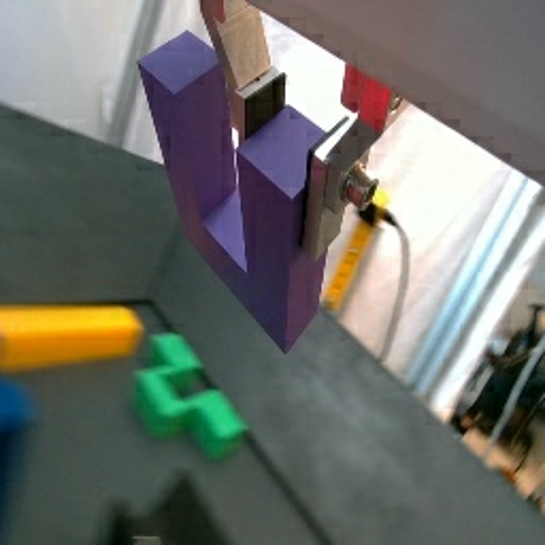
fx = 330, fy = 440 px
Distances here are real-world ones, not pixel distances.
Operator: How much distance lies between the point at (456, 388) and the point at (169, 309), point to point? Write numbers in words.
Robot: Forty-nine centimetres
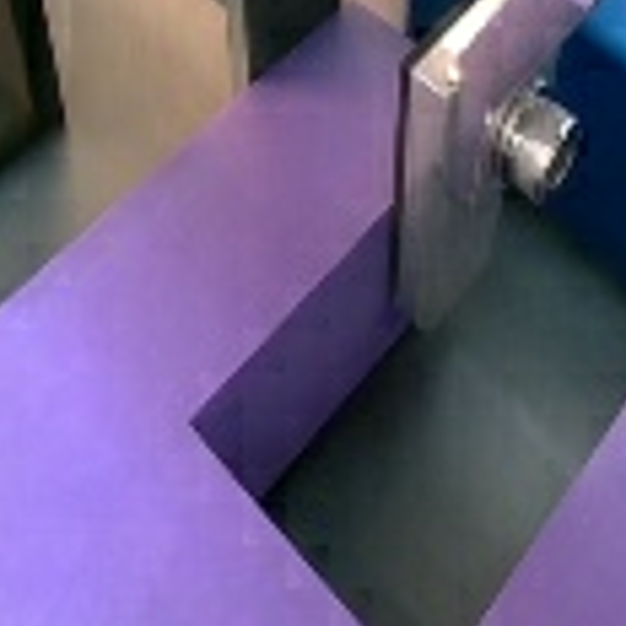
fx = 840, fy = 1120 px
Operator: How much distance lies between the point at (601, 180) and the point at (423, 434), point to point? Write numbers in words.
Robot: Five centimetres
